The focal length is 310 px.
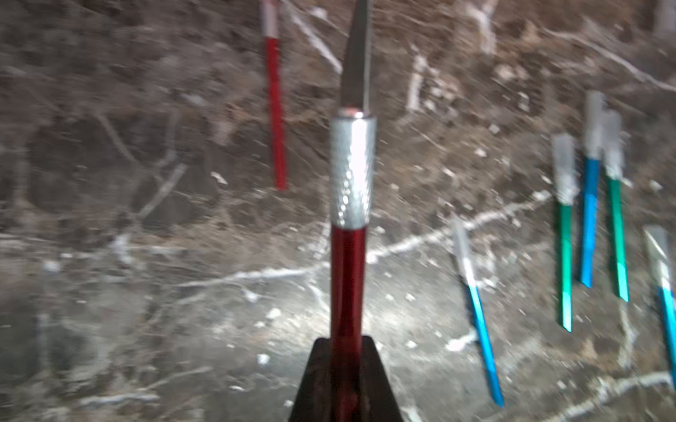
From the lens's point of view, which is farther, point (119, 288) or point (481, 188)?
point (481, 188)

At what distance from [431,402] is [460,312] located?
0.07 m

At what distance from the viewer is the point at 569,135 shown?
23.7 cm

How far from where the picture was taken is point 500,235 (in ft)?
0.79

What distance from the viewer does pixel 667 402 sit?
28.2 centimetres

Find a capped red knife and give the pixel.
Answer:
(275, 102)

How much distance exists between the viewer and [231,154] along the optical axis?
0.21 m

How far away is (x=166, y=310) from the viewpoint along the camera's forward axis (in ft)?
0.71

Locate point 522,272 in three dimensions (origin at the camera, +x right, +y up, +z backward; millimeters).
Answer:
(146, -45, -248)

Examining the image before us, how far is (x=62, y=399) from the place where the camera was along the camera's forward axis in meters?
0.22

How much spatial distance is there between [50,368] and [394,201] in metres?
0.25

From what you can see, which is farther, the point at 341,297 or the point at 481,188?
the point at 481,188

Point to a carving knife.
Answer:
[351,178]

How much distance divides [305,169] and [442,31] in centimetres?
13.8

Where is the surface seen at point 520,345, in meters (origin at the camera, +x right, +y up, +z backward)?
(0.146, -0.099, -0.256)

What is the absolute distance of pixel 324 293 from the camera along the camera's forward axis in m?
0.23

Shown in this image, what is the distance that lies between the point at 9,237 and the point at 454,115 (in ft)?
1.00

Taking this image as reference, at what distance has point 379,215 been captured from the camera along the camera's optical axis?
0.23m

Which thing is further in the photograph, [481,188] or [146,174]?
[481,188]
